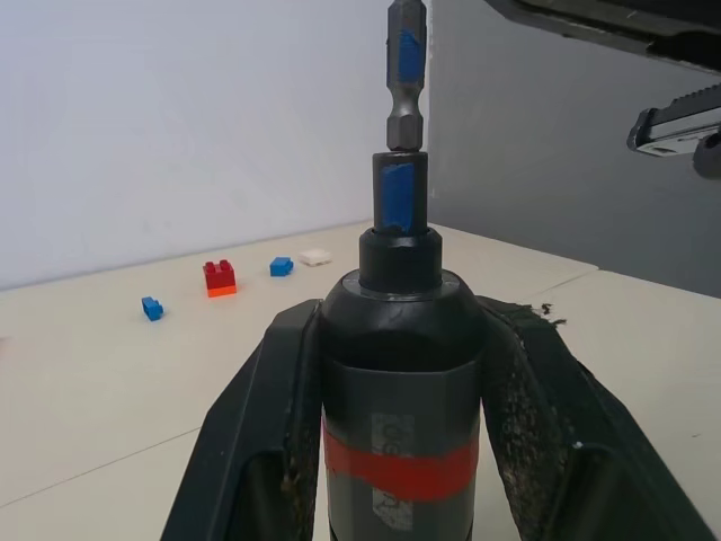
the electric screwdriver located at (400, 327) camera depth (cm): 7.9
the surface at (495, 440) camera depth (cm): 8.3
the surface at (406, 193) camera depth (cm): 8.1
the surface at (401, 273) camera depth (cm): 8.3
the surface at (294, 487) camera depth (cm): 6.4
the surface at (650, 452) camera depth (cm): 6.2
